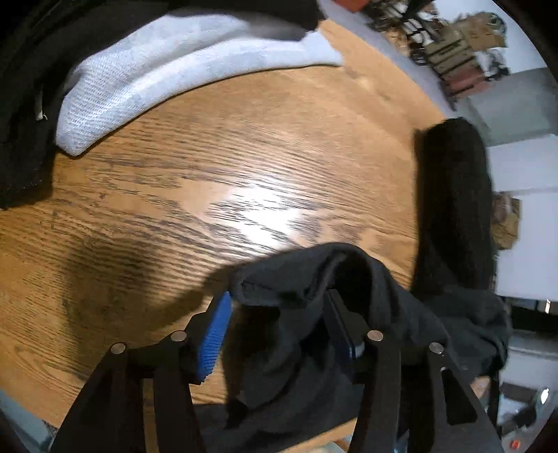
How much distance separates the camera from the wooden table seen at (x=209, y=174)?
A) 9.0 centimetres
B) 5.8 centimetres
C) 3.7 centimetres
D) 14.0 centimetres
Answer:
D) 14.0 centimetres
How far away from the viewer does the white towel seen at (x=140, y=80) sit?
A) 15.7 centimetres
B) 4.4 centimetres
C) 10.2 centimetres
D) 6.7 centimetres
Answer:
C) 10.2 centimetres
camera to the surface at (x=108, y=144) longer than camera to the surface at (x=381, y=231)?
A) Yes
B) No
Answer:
B) No
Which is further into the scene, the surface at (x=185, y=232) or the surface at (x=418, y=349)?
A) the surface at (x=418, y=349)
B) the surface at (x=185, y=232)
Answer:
B) the surface at (x=185, y=232)
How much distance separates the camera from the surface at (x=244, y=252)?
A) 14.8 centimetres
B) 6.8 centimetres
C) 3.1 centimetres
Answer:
A) 14.8 centimetres
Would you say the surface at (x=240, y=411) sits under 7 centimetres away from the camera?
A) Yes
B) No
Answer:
B) No
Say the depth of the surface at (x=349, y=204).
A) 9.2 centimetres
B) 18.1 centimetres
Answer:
B) 18.1 centimetres
